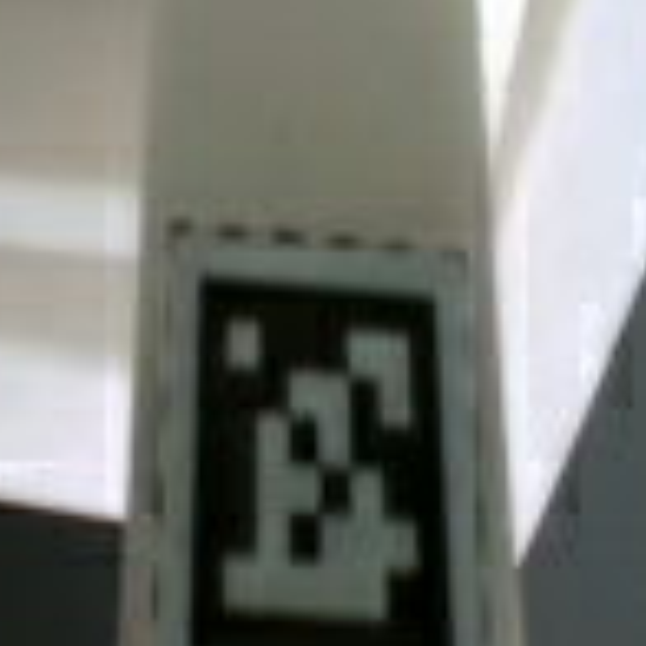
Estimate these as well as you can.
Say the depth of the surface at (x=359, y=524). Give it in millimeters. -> 82 millimeters.
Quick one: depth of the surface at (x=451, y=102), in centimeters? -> 9.7 centimeters.
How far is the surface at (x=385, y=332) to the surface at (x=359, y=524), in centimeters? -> 1.1 centimeters.
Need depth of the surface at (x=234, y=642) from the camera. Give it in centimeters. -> 7.7 centimeters.
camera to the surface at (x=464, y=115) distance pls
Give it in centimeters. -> 9.7 centimeters.
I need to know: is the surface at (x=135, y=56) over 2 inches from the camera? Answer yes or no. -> Yes.
